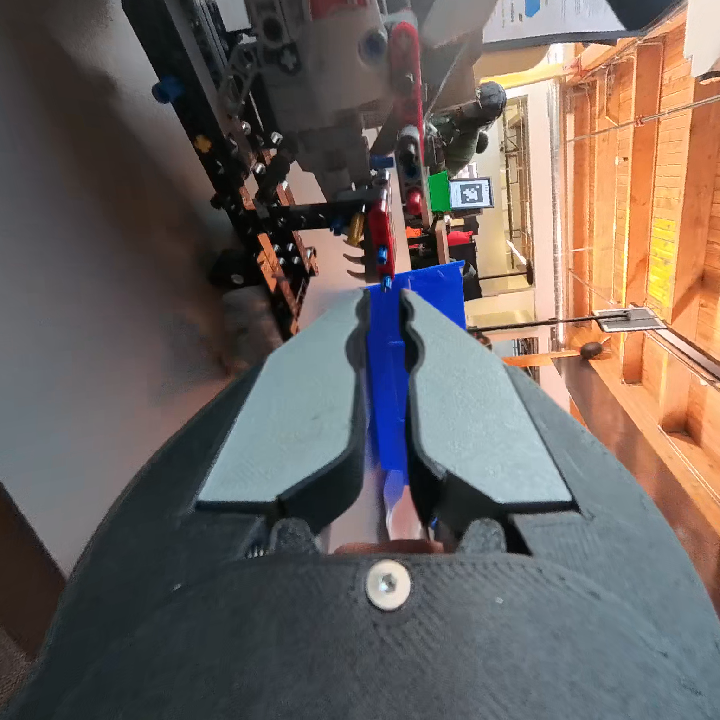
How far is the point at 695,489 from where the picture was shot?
3.884 m

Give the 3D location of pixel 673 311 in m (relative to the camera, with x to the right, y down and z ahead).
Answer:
(3.648, -0.576, 4.032)

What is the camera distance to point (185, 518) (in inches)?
2.60

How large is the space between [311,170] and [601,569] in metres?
0.141

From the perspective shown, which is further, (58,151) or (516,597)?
(58,151)

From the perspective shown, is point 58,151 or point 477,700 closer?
point 477,700

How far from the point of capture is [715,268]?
11.772 ft

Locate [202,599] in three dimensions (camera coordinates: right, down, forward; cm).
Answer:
(-2.0, 3.0, 5.3)

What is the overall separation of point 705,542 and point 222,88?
16.314 feet

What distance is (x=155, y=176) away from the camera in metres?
0.128

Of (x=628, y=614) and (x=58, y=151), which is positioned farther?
(x=58, y=151)

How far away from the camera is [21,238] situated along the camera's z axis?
0.090m

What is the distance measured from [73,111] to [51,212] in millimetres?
31

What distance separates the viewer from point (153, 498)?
0.227 ft

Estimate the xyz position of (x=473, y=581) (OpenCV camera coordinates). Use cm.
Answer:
(1.6, 2.9, 5.2)

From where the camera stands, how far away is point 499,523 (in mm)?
64

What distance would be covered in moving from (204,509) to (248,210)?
104 mm

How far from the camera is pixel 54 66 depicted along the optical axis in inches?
3.82

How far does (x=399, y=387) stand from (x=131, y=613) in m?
0.301

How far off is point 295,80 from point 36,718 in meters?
0.134

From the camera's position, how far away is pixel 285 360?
0.098m
